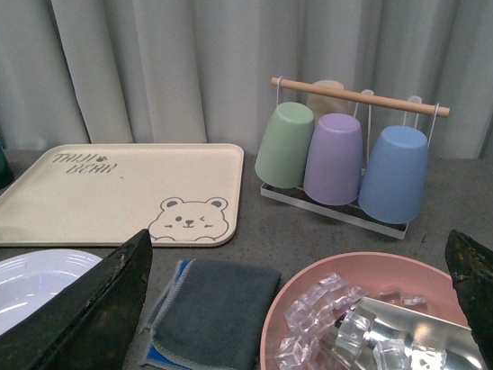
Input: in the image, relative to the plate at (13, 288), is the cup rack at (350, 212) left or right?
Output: Right.
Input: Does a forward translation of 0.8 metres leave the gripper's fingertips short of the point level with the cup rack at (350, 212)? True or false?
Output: False.
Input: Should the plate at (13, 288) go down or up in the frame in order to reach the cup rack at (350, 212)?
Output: Up.
